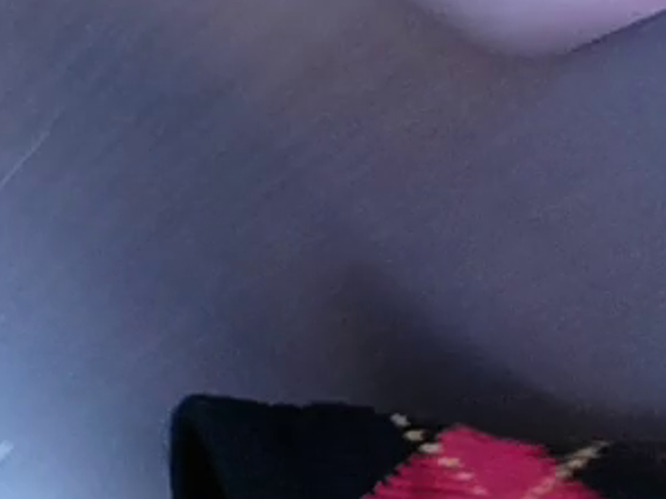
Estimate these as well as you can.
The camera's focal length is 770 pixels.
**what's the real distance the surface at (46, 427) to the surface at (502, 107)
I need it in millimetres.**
112

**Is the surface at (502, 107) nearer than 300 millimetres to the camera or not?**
Yes.

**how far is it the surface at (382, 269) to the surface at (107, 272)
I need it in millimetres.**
53

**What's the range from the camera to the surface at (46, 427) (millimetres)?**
137

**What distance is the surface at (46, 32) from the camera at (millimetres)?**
139

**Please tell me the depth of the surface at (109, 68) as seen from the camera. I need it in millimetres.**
141

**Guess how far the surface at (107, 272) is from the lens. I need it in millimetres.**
140

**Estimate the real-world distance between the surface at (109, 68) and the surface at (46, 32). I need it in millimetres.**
15

